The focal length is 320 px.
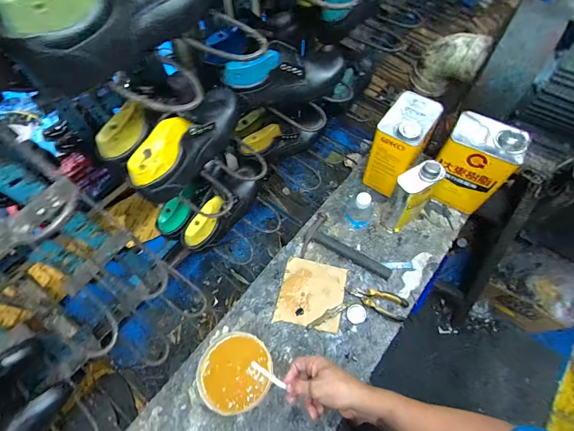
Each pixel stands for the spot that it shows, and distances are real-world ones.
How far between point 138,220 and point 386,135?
1.260 m

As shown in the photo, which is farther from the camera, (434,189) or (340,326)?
(434,189)

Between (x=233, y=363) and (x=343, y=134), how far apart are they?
1.183 metres

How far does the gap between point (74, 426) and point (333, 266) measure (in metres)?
0.881

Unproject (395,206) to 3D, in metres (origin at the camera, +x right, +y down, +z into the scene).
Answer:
(0.284, -0.022, 0.826)

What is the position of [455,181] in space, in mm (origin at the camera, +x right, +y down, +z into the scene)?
(416, -83, 778)

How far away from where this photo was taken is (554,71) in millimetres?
738

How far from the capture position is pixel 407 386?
1359 millimetres

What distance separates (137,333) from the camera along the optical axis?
51.04 inches

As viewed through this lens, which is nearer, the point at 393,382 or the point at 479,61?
the point at 479,61

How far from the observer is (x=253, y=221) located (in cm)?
163.9

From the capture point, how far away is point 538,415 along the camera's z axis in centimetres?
124.1

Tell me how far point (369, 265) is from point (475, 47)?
24.95 inches

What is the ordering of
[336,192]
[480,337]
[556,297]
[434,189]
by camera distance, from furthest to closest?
[480,337], [556,297], [336,192], [434,189]

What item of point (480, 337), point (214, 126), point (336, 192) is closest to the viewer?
point (214, 126)

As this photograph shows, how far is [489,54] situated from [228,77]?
0.616 meters

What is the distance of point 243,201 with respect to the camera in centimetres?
83.0

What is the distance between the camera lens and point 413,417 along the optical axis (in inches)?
17.61

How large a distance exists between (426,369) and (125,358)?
49.80 inches

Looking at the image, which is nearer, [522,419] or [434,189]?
[434,189]

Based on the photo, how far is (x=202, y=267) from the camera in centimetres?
145.4

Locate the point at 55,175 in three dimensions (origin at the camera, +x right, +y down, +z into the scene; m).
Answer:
(-0.438, -0.075, 0.598)

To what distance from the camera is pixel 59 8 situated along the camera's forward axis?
12.23 inches
